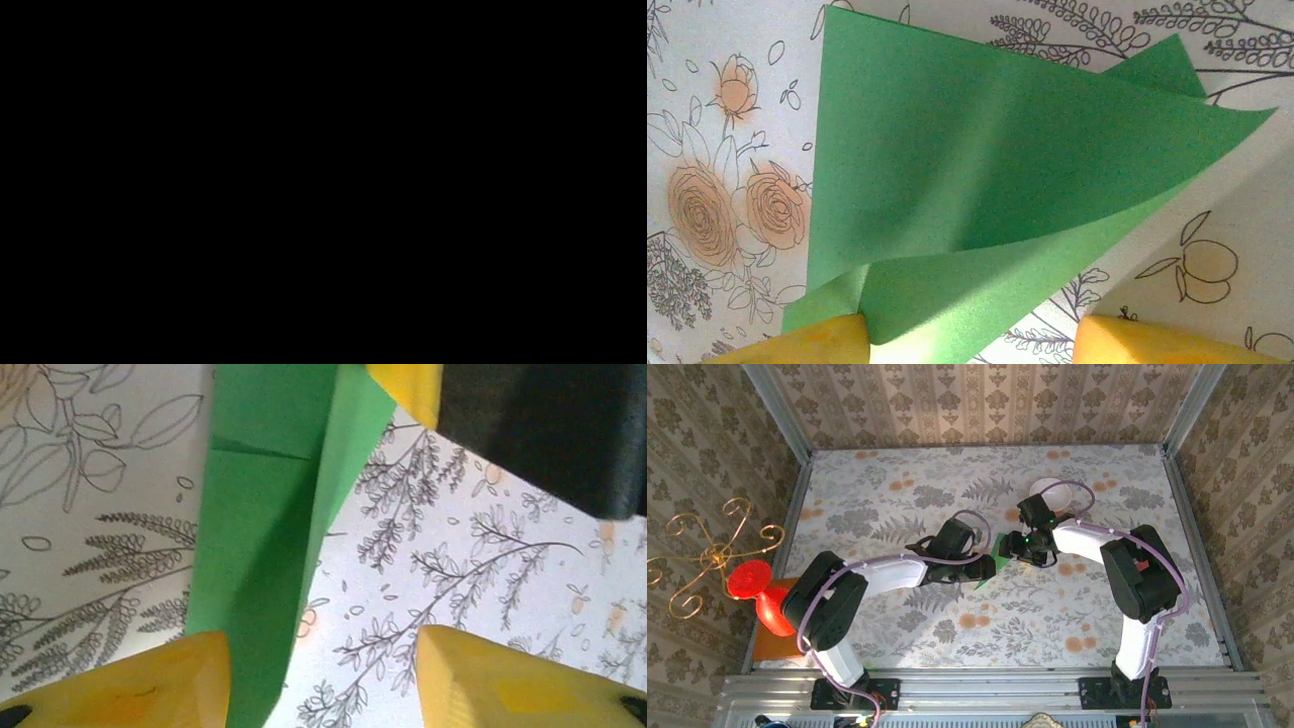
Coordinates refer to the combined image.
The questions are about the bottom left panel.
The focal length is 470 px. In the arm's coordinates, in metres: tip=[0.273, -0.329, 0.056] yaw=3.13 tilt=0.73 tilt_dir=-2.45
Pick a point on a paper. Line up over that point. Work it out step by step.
Paper: at (287, 370)
Where the gripper would land: (247, 611)
Error right in the picture ≈ 0.011 m
Error up in the picture ≈ 0.063 m
Picture right, in the arm's axes = (cos(yaw), sin(yaw)) = (cos(3.13), sin(3.13)) = (-1.000, 0.012)
Picture up, in the arm's axes = (-sin(yaw), cos(yaw)) = (-0.012, -1.000)
Move = error right * picture right + error up * picture up = 0.011 * (-1.000, 0.012) + 0.063 * (-0.012, -1.000) = (-0.012, -0.063) m
New position = tip + move = (0.273, -0.329) + (-0.012, -0.063) = (0.261, -0.392) m
Length of the move = sqrt((-0.012)^2 + (-0.063)^2) = 0.064 m
Lined up already (within 0.02 m)? 0.064 >= 0.02, so no
